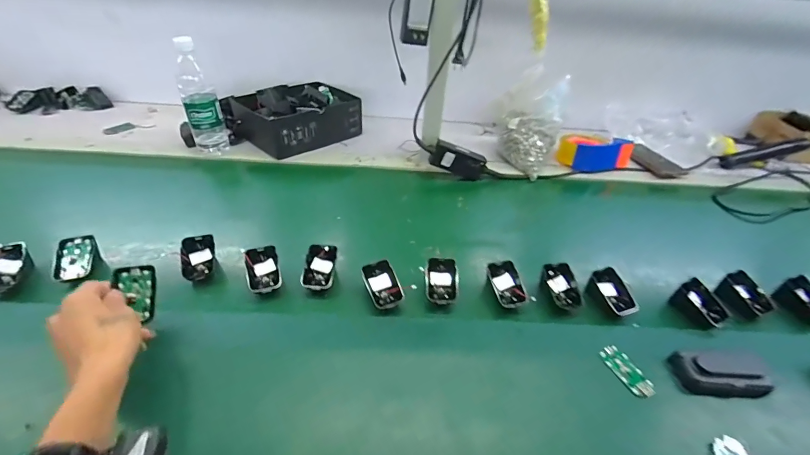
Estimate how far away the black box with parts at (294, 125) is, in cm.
88.7
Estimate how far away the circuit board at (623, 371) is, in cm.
46.3
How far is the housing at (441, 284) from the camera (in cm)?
53.3
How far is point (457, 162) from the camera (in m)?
0.77
